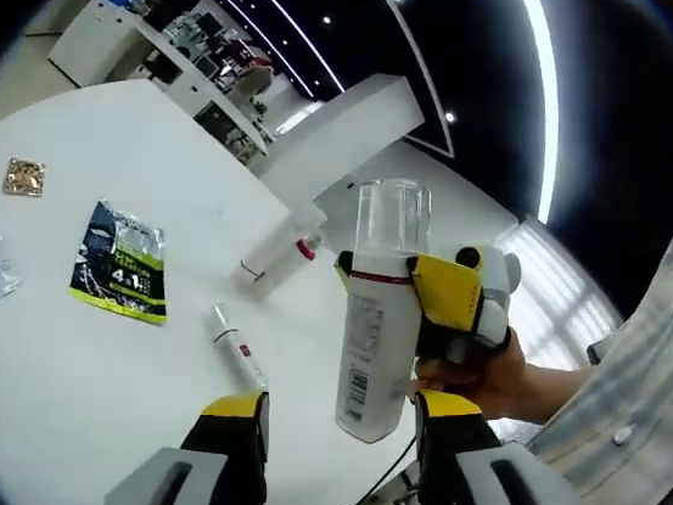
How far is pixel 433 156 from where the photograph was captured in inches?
133.38

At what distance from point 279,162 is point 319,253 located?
6.236 feet

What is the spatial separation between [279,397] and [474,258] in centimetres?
29.1

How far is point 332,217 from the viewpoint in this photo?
3558 mm

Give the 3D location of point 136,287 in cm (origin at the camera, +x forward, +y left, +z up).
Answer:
(21.2, 21.4, -3.2)

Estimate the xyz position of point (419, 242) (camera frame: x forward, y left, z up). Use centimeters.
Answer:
(10.5, -3.5, 0.4)

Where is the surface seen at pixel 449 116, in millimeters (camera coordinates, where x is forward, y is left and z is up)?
(2444, -1278, 1592)

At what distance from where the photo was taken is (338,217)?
3506 millimetres

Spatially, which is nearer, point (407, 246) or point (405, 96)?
point (407, 246)

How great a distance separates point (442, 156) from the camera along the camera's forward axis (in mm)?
3311

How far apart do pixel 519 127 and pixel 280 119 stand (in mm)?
5111

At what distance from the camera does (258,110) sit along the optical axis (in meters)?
4.381

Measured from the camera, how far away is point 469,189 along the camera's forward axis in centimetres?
285.1

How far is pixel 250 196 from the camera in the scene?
2.626ft

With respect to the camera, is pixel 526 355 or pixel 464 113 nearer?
pixel 526 355

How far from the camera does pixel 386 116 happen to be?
8.720 feet

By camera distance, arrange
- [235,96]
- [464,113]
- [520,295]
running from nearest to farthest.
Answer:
[520,295]
[464,113]
[235,96]

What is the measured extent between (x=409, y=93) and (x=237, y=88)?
228.9 centimetres

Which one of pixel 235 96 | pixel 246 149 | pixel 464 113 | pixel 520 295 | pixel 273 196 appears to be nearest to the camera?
pixel 273 196

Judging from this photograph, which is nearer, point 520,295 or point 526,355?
point 526,355

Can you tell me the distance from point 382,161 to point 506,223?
6.892 ft

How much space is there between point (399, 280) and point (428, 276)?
1.2cm

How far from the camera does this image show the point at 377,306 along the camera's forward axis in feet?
0.321
